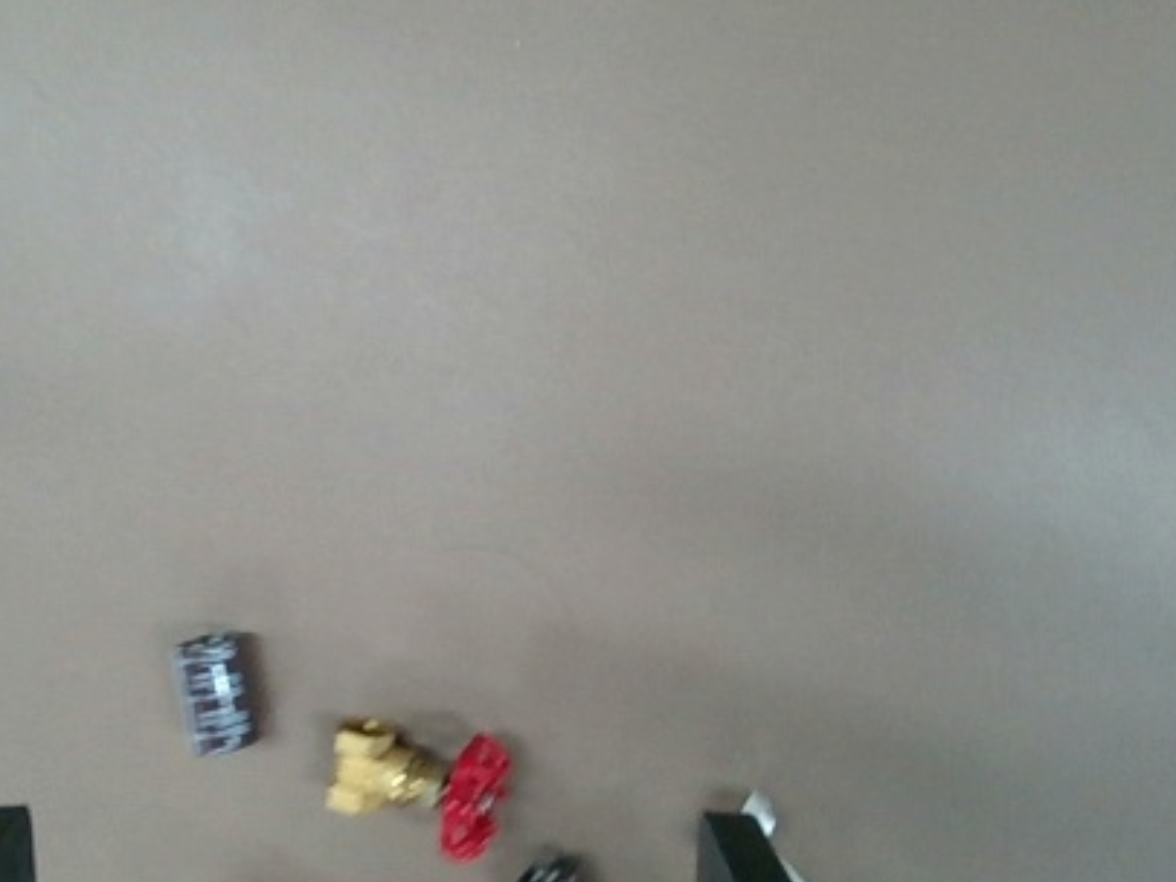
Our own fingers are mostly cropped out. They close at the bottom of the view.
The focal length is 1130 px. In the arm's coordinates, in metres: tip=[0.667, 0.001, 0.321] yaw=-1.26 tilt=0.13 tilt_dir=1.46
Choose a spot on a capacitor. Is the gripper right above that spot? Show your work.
Capacitor: pixel (216, 694)
Spot straight below the gripper: (500, 564)
Offset right in the picture ~ -0.120 m
Offset up in the picture ~ -0.052 m
Picture right, in the arm's axes = (cos(yaw), sin(yaw)) = (cos(-1.26), sin(-1.26)) = (0.306, -0.952)
Picture up, in the arm's axes = (-sin(yaw), cos(yaw)) = (0.952, 0.306)
Move = offset right * picture right + offset up * picture up = -0.120 * (0.306, -0.952) + (-0.052) * (0.952, 0.306) = (-0.086, 0.098) m
Goal = tip + move = (0.667, 0.001) + (-0.086, 0.098) = (0.581, 0.099) m
Length of the move = sqrt((-0.086)**2 + 0.098**2) = 0.130 m
Lined up (within 0.02 m)? 0.130 >= 0.02, so no
